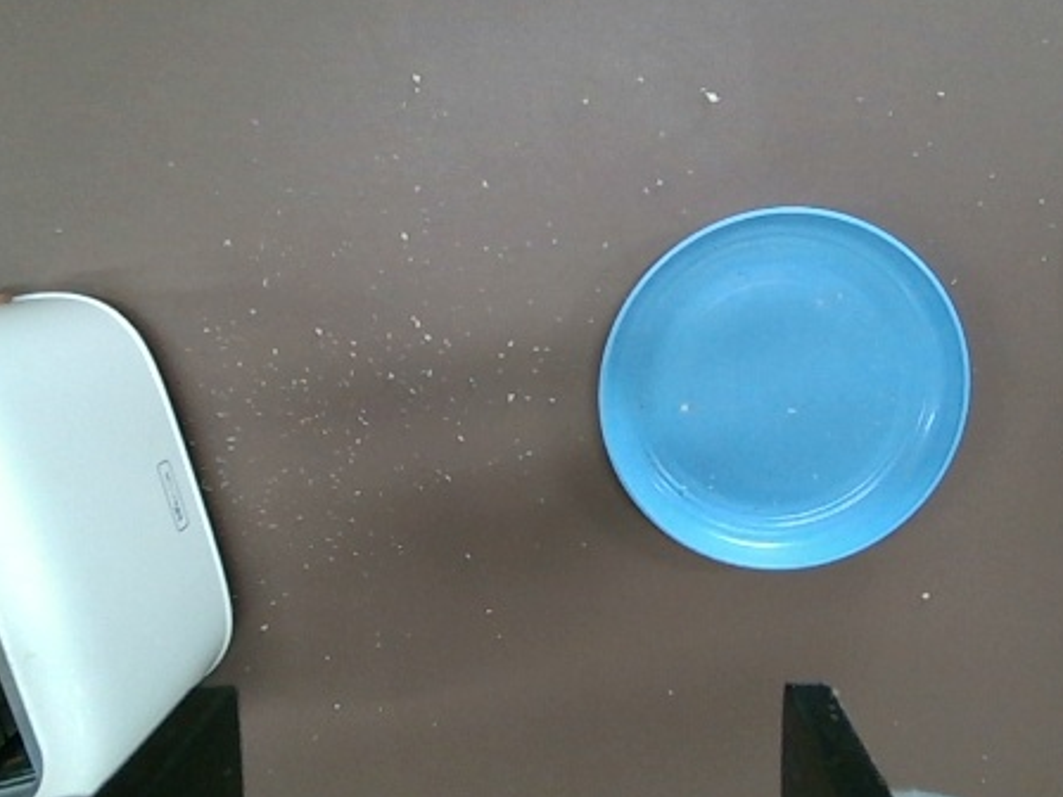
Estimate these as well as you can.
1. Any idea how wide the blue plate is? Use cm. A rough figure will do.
~20 centimeters
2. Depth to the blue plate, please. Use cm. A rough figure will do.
~51 centimeters
